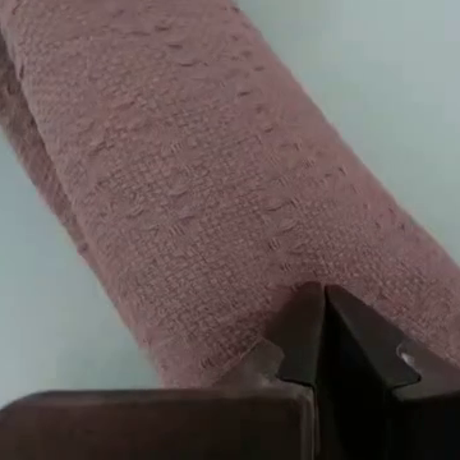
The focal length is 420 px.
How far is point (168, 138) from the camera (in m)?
0.107
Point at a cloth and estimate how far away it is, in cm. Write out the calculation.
Location: (220, 205)
Edge pixels: (106, 289), (316, 108)
Size in the image = sqrt((316 - 106)^2 + (289 - 108)^2) = 277 px
Physical size: about 7.6 cm
Distance from the camera = focal length * physical size / size in the image = 420 * 7.6 / 277 = 11.5 cm
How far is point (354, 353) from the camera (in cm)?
7.5
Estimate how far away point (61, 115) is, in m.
0.107
